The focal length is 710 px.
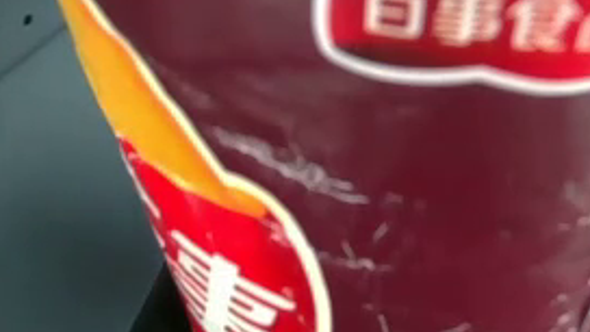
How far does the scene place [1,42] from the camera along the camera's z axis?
31.9 centimetres

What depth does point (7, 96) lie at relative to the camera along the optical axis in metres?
0.32

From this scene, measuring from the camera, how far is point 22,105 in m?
0.32

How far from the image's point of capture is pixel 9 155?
11.97 inches

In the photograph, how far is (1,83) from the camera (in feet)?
1.05
